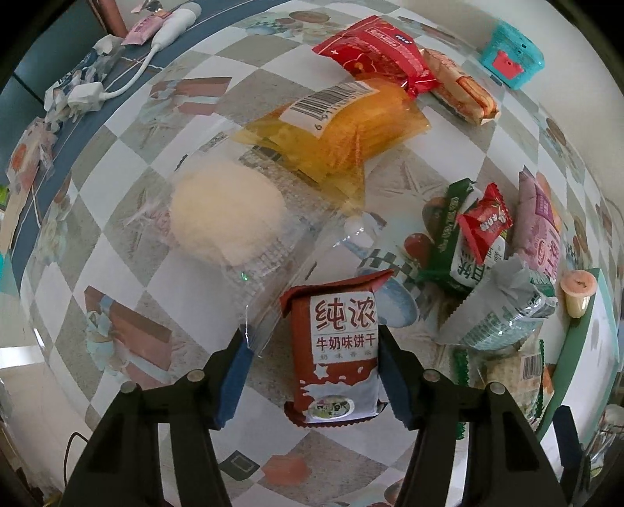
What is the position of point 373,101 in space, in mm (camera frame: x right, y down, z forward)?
(32, -84, 97)

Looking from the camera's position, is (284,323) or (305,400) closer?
(305,400)

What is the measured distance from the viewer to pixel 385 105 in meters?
0.10

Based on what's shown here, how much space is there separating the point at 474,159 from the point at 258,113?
16.9cm

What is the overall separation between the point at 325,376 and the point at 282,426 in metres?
0.06

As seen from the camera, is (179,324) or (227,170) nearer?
(227,170)

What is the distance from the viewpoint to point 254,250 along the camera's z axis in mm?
92

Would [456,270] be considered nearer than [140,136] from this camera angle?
Yes

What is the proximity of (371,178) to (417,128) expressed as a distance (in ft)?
0.17

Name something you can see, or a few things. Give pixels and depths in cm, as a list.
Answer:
- brown-red milk biscuit packet [337, 351]: 9.6 cm
- checkered counter [117, 265]: 12.3 cm

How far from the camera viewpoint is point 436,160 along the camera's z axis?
14.1 centimetres

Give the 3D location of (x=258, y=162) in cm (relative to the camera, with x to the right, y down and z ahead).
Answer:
(-2.4, -4.8, 9.9)

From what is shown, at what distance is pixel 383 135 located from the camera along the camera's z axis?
0.11 meters

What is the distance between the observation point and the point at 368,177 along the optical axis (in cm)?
13.7

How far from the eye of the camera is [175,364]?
118 mm

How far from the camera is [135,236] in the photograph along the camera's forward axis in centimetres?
12.6

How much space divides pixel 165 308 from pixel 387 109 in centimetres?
16.9

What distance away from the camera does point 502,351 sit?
4.22 inches
